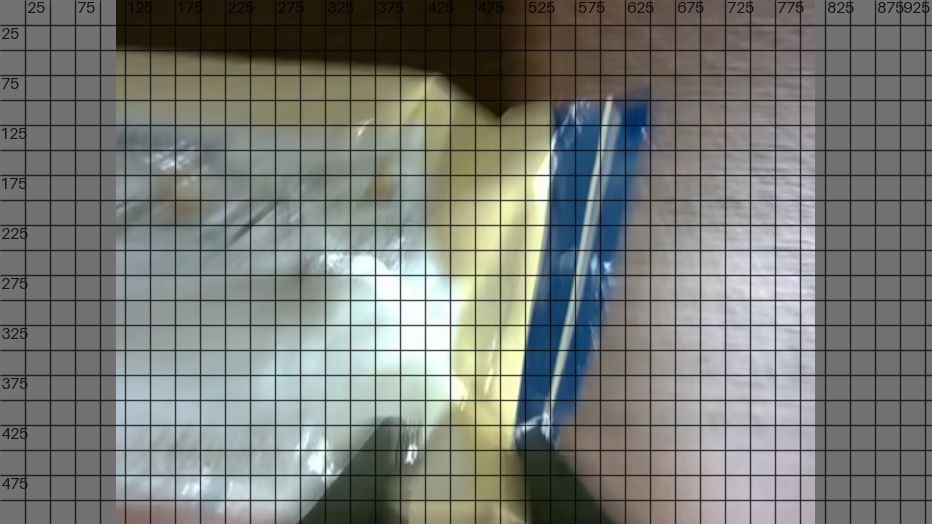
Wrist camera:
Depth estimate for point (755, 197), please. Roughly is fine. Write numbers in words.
eleven centimetres

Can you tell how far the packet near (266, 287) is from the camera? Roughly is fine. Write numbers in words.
eleven centimetres

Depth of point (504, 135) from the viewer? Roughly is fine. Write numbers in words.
ten centimetres

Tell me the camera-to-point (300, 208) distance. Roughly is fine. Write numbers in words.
ten centimetres

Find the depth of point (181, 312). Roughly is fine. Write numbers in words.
twelve centimetres

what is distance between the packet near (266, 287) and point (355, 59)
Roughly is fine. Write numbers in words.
five centimetres

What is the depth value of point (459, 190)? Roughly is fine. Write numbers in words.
ten centimetres

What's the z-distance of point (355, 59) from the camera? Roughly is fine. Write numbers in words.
ten centimetres

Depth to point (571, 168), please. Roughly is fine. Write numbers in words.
ten centimetres

